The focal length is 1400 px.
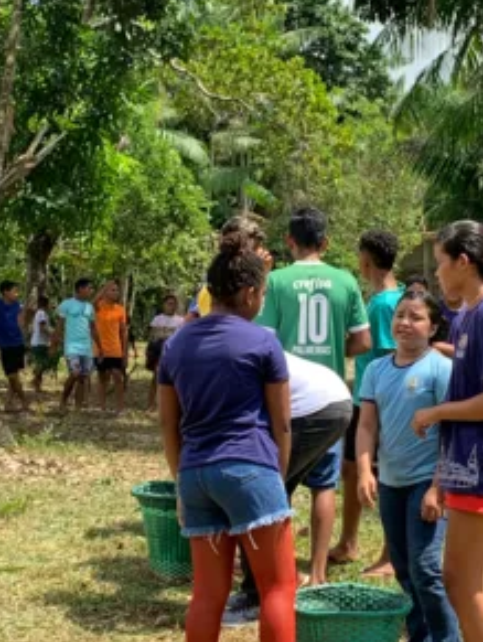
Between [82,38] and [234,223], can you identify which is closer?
[234,223]

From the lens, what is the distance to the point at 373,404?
6078 millimetres

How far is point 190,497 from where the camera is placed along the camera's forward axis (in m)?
5.09

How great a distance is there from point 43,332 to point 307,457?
13.6 meters

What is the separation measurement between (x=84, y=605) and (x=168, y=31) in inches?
452

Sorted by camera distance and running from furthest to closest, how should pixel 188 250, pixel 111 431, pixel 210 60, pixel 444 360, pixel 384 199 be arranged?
pixel 384 199 > pixel 188 250 > pixel 210 60 > pixel 111 431 > pixel 444 360

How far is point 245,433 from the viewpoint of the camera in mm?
5045

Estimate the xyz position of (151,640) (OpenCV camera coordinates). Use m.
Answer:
(-0.43, 1.52, 6.64)

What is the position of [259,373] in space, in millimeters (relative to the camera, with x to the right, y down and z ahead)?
(65, 193, 5086)

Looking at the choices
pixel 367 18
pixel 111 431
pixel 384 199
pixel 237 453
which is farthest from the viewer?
pixel 384 199

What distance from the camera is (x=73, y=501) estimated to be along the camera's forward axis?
1071 centimetres

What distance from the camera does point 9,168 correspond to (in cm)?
1804

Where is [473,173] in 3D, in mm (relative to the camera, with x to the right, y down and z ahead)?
(3722, -2376, 22378)

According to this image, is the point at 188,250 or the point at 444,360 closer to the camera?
the point at 444,360

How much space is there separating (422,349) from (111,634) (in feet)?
7.00

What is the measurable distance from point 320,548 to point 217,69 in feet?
56.2

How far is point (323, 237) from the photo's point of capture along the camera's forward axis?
7.22m

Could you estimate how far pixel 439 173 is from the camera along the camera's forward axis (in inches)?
880

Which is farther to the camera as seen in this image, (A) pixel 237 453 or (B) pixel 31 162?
(B) pixel 31 162

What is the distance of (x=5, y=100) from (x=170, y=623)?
33.9ft

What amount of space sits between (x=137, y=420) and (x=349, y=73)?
29559 mm

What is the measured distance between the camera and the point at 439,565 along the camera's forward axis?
19.0ft

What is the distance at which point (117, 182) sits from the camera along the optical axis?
880 inches
